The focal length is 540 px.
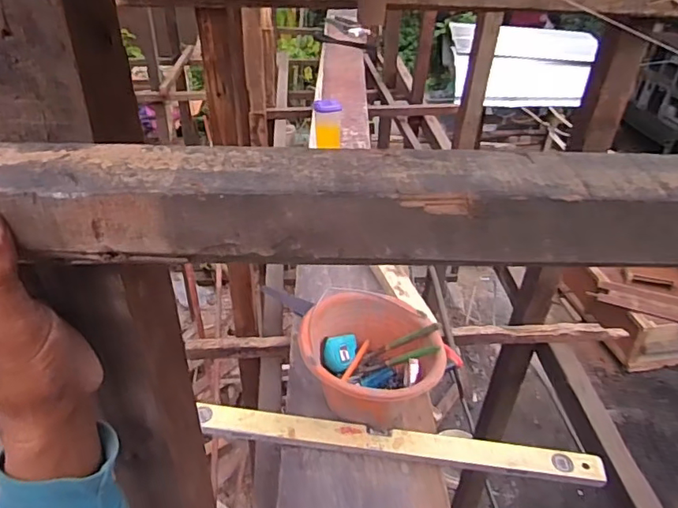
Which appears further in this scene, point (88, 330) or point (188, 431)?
point (188, 431)

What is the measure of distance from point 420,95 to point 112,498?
230.5cm

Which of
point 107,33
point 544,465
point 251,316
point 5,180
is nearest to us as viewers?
point 5,180

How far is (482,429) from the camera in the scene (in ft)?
4.88

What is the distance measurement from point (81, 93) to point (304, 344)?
73.9cm

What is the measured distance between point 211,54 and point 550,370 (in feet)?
3.24

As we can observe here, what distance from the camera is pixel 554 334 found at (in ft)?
4.08

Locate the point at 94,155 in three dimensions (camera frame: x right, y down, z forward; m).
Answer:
(-0.114, -0.046, 0.249)

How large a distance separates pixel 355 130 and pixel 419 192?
1938mm

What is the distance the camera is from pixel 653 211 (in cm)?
24.3

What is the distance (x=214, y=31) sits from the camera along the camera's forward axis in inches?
33.68

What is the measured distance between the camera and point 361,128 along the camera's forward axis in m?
2.12

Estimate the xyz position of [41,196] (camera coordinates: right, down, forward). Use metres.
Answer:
(-0.125, -0.024, 0.224)

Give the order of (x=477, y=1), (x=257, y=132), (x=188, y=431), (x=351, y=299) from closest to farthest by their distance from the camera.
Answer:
(x=188, y=431)
(x=477, y=1)
(x=351, y=299)
(x=257, y=132)

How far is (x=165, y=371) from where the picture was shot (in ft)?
1.28

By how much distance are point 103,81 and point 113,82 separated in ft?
0.04

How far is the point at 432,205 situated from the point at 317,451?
2.675ft

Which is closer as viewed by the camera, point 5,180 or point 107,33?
point 5,180

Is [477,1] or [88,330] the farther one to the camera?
[477,1]

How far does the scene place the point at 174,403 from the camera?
41.4 cm

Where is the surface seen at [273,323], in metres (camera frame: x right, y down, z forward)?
(-0.162, 0.173, 1.333)

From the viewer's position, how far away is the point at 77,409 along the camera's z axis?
28.5cm

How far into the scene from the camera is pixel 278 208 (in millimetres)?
233
